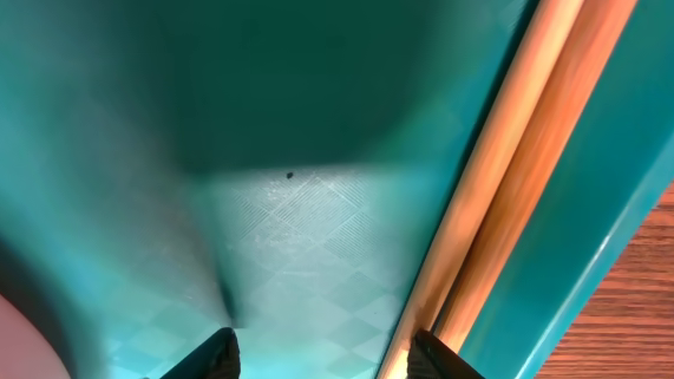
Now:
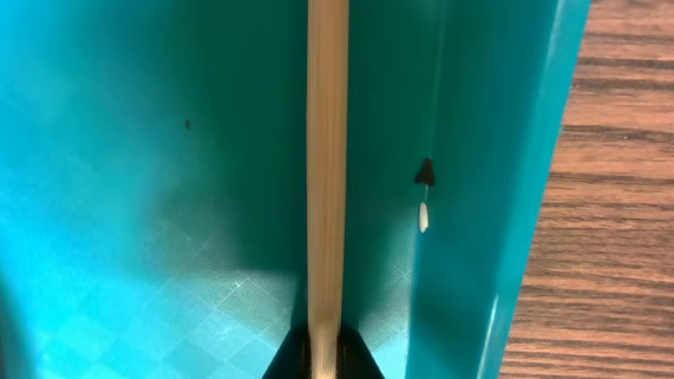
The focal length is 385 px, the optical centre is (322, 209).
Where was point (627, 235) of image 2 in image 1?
[663, 249]
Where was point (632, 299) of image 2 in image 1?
[650, 294]
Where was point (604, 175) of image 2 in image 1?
[659, 204]
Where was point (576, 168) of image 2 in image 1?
hidden
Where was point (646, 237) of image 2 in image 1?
out of view
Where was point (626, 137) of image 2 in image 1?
out of view
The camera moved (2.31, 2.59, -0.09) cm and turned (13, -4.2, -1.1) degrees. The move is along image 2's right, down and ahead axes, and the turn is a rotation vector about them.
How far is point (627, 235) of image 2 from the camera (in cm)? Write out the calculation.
In image 1: (663, 249)
Lens distortion: small
With the camera's turn undone = (663, 249) rotated by (-13, 4.2, 1.1) degrees = (737, 356)
Shift in y = 356 - 235 = 121 px
Pixels from centre = 356 - 209 = 147 px
Depth = (focal length · move down - pixels from centre · move ahead) / shift = (385 · 2.59 - 147 · (-0.09)) / 121 = (997.15 - (-13.23)) / 121 = 1010.38 / 121 = 8.4 cm
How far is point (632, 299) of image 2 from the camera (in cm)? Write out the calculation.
In image 1: (650, 294)
Lens distortion: small
With the camera's turn undone = (650, 294) rotated by (-13, 4.2, 1.1) degrees = (732, 411)
Shift in y = 411 - 299 = 112 px
Pixels from centre = 411 - 209 = 202 px
Depth = (focal length · move down - pixels from centre · move ahead) / shift = (385 · 2.59 - 202 · (-0.09)) / 112 = (997.15 - (-18.18)) / 112 = 1015.33 / 112 = 9.1 cm
